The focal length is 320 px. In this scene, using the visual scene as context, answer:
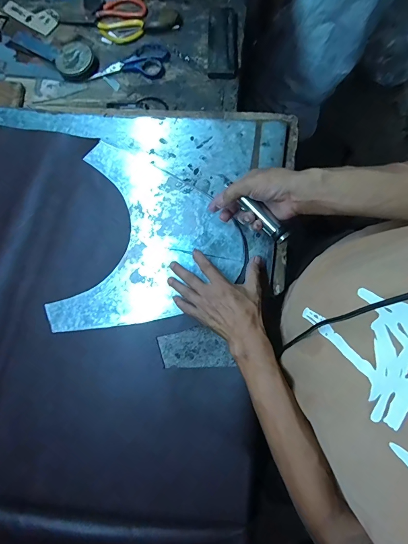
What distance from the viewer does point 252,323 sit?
17.34 inches

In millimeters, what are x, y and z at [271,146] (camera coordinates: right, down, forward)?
(116, -215, 547)

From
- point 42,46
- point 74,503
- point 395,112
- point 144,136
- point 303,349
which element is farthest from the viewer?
point 395,112

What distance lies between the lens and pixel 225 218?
1.599ft

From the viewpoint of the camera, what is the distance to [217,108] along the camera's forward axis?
0.61 metres

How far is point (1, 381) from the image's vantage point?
1.714ft

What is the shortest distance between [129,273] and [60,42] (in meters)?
0.52

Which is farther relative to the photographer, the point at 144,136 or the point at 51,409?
the point at 144,136

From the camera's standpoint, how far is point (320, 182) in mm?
408

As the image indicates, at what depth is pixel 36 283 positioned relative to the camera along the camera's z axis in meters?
0.55

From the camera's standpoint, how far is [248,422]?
48.3 centimetres

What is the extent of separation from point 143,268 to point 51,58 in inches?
18.45

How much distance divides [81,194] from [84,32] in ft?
1.17

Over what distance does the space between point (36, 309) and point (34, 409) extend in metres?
0.16

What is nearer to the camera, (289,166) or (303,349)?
(303,349)

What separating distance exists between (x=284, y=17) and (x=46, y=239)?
1043 millimetres

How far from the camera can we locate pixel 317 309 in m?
0.39

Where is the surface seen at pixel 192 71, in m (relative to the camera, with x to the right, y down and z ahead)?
(-0.023, -0.392, 0.625)

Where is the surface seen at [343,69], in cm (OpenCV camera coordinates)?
(47.2, -69.0, 108.8)

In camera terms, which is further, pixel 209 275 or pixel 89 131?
pixel 89 131

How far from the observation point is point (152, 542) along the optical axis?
1.510 feet

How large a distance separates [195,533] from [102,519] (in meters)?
0.14

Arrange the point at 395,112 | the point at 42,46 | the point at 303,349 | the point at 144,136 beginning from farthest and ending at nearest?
1. the point at 395,112
2. the point at 42,46
3. the point at 144,136
4. the point at 303,349
